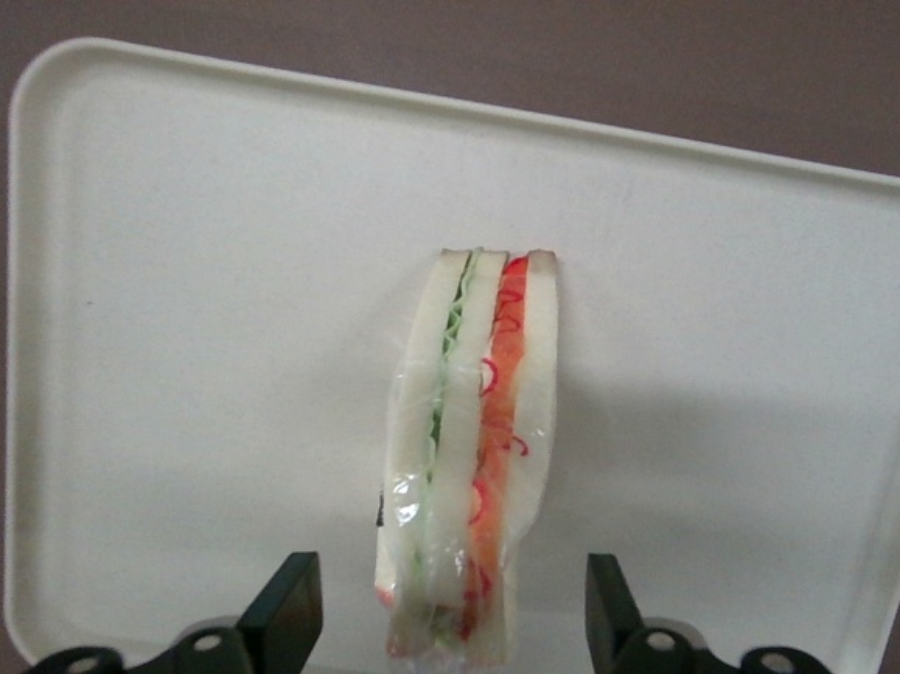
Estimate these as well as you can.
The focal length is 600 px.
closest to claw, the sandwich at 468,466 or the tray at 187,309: The sandwich.
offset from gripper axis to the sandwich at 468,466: 0.3 cm right; 2.6 cm up.
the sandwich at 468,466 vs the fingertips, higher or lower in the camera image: Higher.
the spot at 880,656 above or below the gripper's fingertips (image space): Below.
